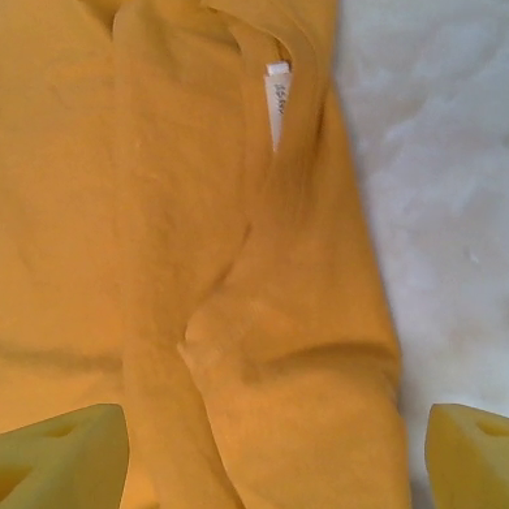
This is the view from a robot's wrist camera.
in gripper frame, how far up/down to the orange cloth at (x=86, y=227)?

down: 0.05 metres

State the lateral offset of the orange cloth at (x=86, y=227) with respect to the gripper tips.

left: 0.10 metres

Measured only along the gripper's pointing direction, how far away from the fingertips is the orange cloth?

0.19 metres

